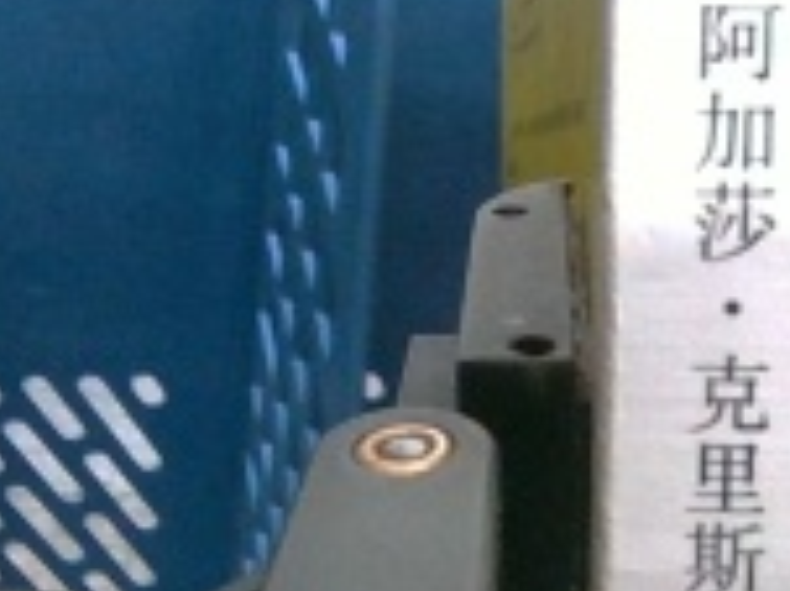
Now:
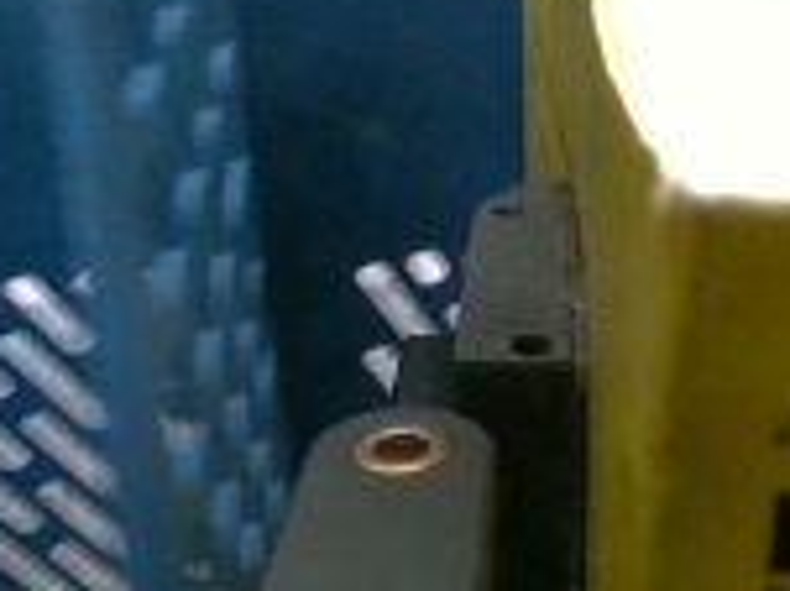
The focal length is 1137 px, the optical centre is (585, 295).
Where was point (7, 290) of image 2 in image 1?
[23, 387]
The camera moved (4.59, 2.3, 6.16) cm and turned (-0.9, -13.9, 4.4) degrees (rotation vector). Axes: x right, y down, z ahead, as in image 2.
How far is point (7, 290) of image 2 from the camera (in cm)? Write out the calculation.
Match in image 1: (23, 387)
Lens distortion: small
Without the rotation = (23, 387) rotated by (0.9, 13.9, -4.4) degrees = (342, 391)
Disparity in x = 342 - 7 = 335 px
Pixels from centre = 342 - 585 = -243 px
Depth = (focal length * move right - pixels from centre * move ahead) / disparity = (1137 * 4.59 - (-243) * 6.16) / 335 = (5218.83 - (-1496.88)) / 335 = 6715.71 / 335 = 20.0 cm
